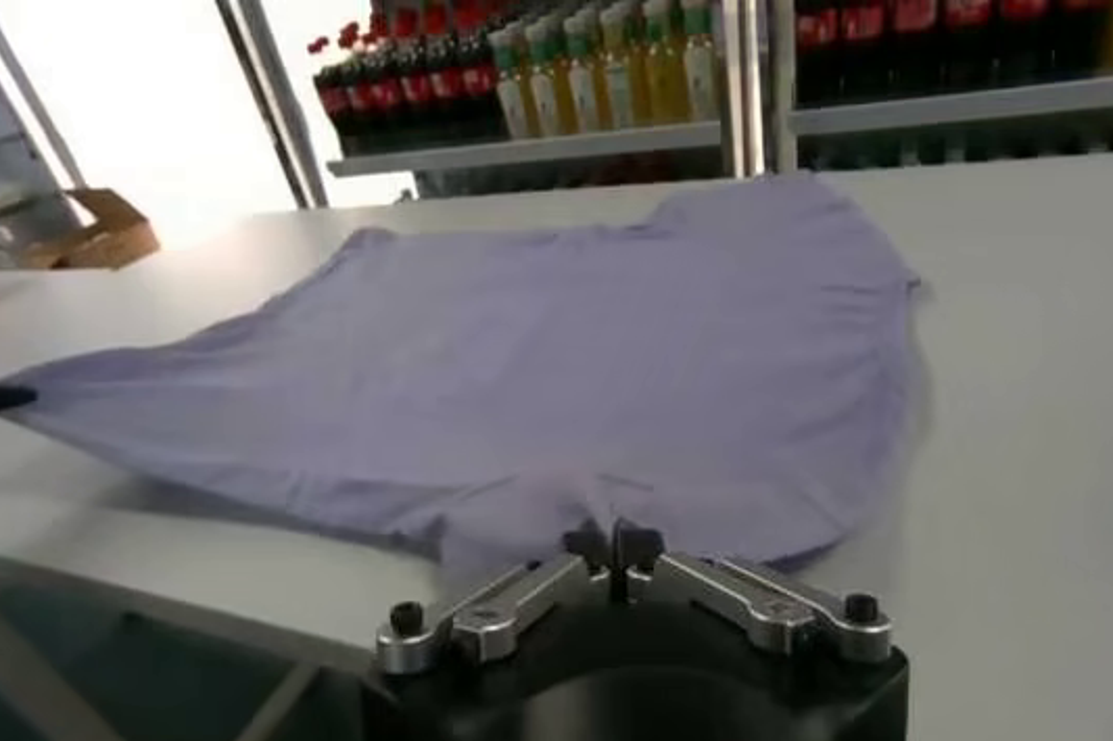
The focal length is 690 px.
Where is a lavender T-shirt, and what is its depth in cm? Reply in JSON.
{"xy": [548, 355], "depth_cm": 48.0}
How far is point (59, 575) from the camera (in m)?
0.390
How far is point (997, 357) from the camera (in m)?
0.396
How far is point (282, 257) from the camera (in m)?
0.787
